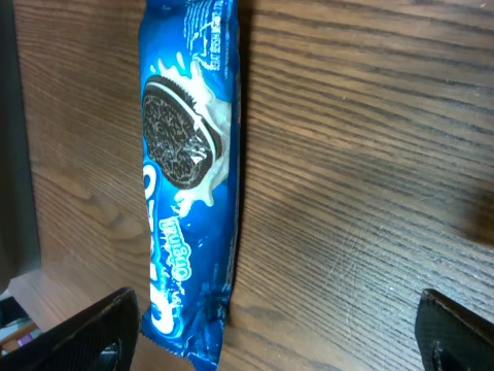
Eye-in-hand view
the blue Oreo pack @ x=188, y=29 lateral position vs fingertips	1.3 inches left
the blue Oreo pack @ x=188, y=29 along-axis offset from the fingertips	2.8 inches
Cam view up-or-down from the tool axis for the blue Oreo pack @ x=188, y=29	Up
